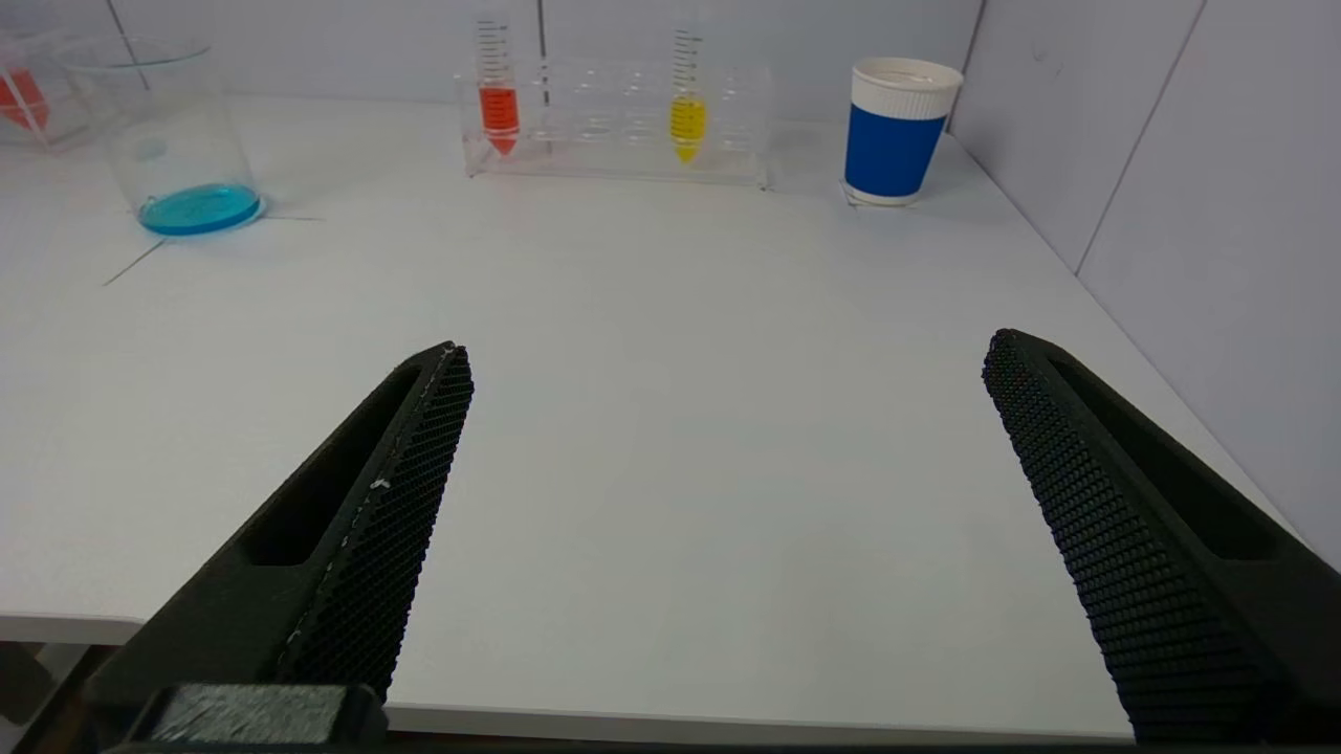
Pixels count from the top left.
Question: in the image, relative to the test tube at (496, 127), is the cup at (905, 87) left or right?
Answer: right

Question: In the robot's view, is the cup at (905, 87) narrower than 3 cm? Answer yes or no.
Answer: no

